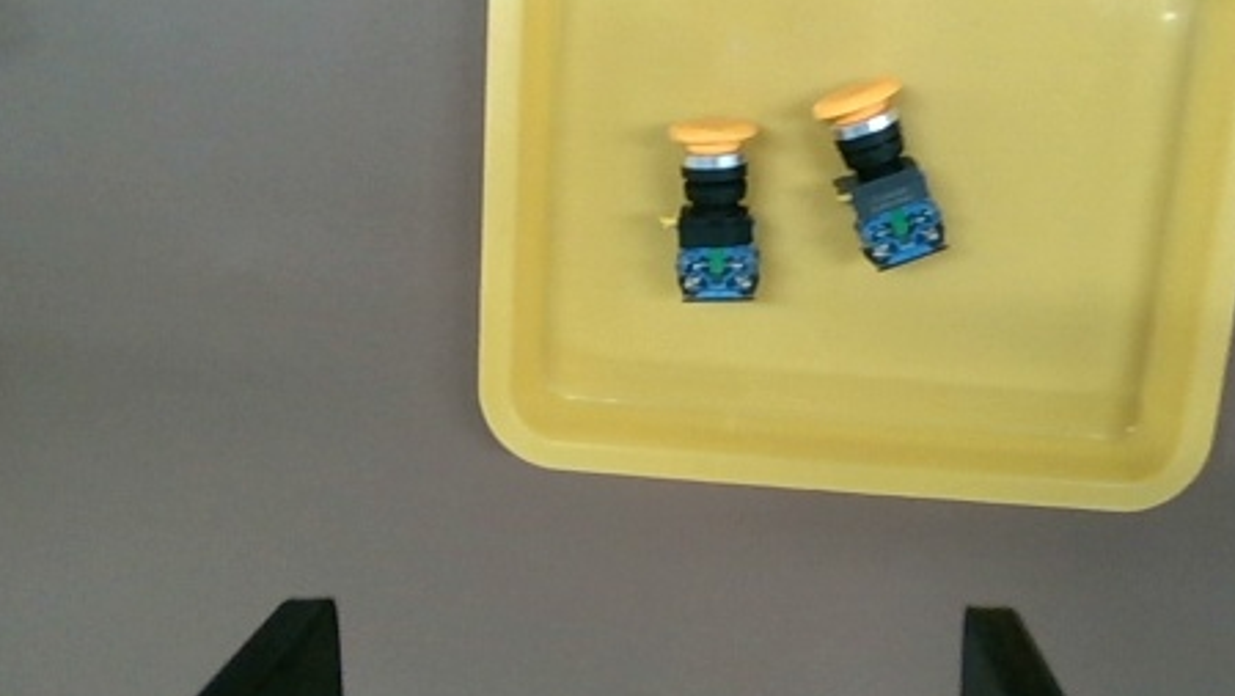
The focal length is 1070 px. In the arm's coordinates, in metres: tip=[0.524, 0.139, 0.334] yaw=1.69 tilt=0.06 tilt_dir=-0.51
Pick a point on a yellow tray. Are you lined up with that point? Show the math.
Yellow tray: at (1085, 50)
Where the gripper would land: (725, 269)
Error right in the image ≈ 0.160 m
Error up in the image ≈ 0.092 m
Image right, in the arm's axes = (cos(yaw), sin(yaw)) = (cos(1.69), sin(1.69)) = (-0.119, 0.993)
Image up, in the arm's axes = (-sin(yaw), cos(yaw)) = (-0.993, -0.119)
Move = error right · image right + error up · image up = 0.160 · (-0.119, 0.993) + 0.092 · (-0.993, -0.119) = (-0.110, 0.148) m
New position = tip + move = (0.524, 0.139) + (-0.110, 0.148) = (0.414, 0.287) m
Length of the move = √((-0.110)² + 0.148²) = 0.184 m
Lined up (within 0.02 m)? 0.184 ≥ 0.02, so no
